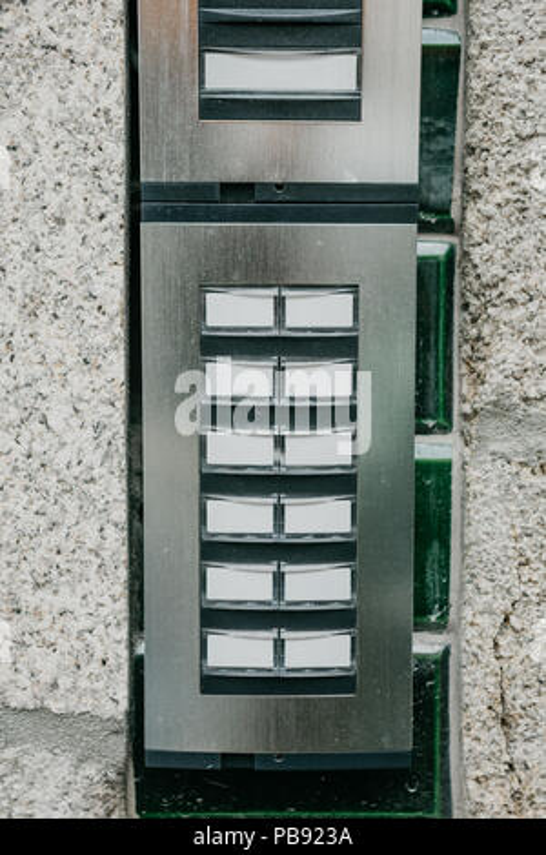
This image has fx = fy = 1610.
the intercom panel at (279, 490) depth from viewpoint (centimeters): 76.2
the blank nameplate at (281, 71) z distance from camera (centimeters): 73.4
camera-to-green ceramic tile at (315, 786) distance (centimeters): 79.3
